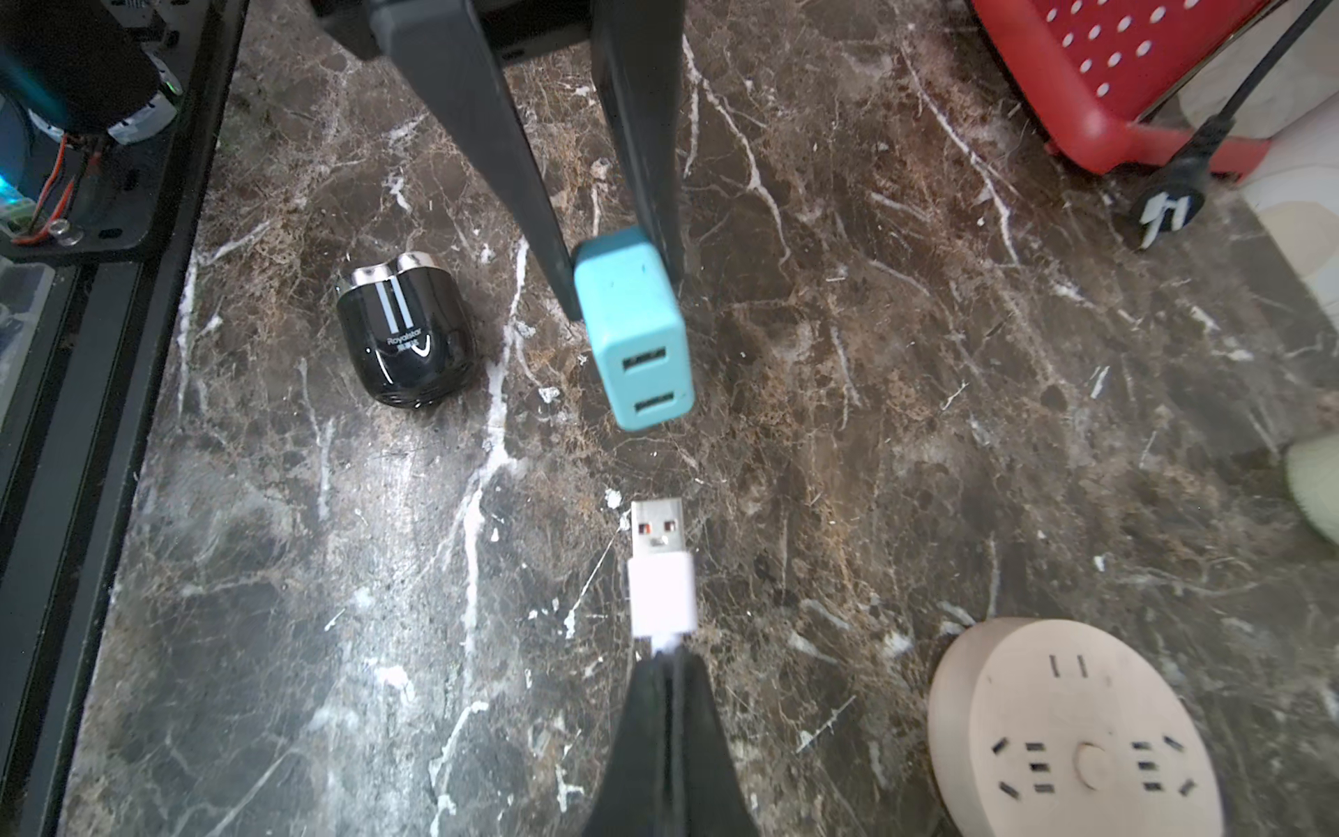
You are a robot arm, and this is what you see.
Of the shaver at pixel 397,303 and the teal adapter at pixel 630,306, which one is farther from the camera?
(A) the shaver
(B) the teal adapter

A

